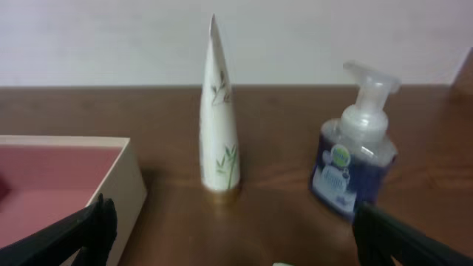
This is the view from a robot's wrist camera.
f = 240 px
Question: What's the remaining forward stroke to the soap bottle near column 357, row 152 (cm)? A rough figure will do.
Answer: 13 cm

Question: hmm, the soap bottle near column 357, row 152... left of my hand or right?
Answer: right

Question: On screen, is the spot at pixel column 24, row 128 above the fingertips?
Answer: yes

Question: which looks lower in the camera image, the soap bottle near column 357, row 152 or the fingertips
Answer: the fingertips

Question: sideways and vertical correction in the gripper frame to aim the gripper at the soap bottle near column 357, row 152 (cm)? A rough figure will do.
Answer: right: 12 cm, then down: 4 cm

